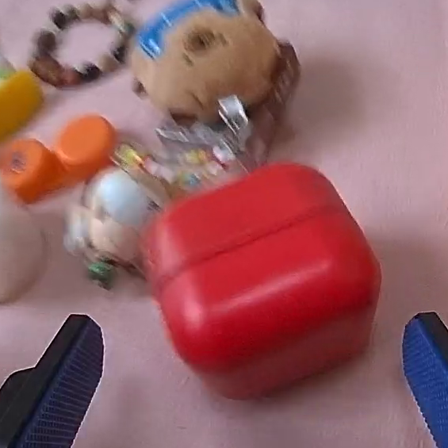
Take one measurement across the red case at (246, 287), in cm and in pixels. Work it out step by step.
True span ≈ 5.0 cm
Endpoints: (165, 321), (366, 238)
Apparent span = √((366 − 165)² + (321 − 238)²) = 217 px
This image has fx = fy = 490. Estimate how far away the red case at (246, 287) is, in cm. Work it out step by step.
Distance = focal length × true span ÷ apparent span = 490 × 5.0 ÷ 217 = 11.3 cm
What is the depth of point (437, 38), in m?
0.212
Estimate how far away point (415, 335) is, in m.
0.103
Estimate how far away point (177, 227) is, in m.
0.116
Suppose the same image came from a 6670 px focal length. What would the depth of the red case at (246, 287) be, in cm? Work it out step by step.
Distance = focal length × true span ÷ apparent span = 6670 × 5.0 ÷ 217 = 153.7 cm
